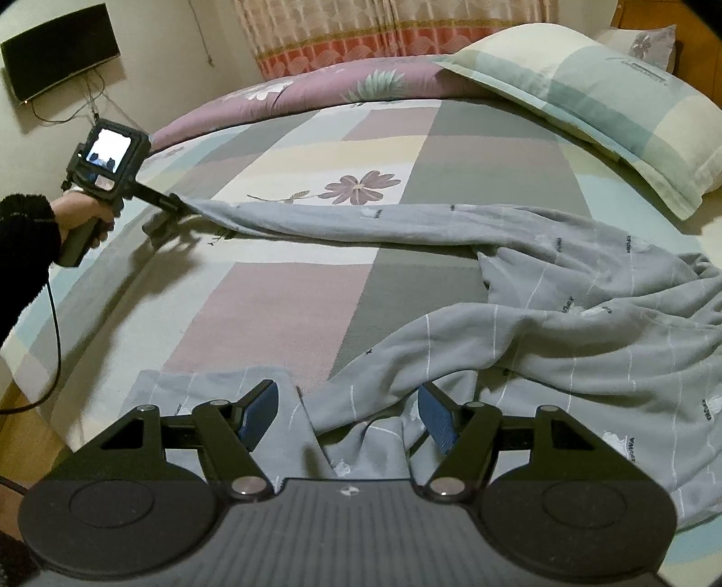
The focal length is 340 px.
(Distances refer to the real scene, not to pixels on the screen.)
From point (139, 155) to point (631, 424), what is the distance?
0.514 meters

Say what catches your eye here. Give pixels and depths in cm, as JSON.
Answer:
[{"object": "grey garment", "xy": [564, 316], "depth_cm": 19.3}, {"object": "pillow", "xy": [587, 90], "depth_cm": 36.6}]

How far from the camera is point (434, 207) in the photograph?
34.9cm

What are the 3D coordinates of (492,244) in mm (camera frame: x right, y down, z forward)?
(130, -62, 290)

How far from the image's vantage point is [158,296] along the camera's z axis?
0.374 meters

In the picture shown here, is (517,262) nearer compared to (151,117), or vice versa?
(517,262)

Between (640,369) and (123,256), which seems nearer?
(640,369)

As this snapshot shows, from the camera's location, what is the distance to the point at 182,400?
239 millimetres

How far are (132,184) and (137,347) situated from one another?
191 millimetres

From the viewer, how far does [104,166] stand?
0.274 meters

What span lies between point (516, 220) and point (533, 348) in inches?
6.75

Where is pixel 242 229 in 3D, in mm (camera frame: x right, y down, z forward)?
(-147, -108, 420)

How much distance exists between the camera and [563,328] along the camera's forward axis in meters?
0.191

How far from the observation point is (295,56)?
1976mm

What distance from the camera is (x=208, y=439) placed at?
7.1cm

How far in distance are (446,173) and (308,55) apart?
232.9 cm

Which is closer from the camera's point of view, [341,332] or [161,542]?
[161,542]

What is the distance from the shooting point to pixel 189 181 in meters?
0.658
